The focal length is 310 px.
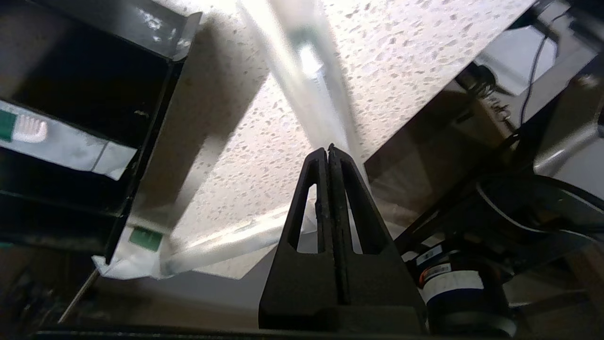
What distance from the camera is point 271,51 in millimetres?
160

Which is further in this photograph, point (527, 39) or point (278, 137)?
point (527, 39)

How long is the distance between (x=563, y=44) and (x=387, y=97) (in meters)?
0.991

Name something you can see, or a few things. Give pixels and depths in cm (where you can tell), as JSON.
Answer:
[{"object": "glossy black box", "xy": [90, 95], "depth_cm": 17.6}, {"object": "long clear-wrapped toothbrush", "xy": [306, 80]}, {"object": "white green-marked sachet", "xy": [62, 142], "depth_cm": 19.1}]

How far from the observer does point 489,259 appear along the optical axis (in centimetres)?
34.8

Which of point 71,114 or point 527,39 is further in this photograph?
point 527,39

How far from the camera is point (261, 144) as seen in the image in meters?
0.219

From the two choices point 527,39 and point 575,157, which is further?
point 527,39

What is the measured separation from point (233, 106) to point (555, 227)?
339 millimetres

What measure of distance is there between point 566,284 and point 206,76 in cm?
144.7

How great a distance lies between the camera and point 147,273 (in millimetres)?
292

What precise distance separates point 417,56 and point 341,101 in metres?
0.049

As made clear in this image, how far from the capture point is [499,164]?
292 mm

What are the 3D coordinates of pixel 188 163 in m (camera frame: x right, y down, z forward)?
(-0.088, -0.007, 0.232)

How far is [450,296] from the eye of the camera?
1.054 feet

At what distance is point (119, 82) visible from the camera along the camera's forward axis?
171 millimetres

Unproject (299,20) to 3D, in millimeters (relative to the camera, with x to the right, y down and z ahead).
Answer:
(-3, -76, 153)

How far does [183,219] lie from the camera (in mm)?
290
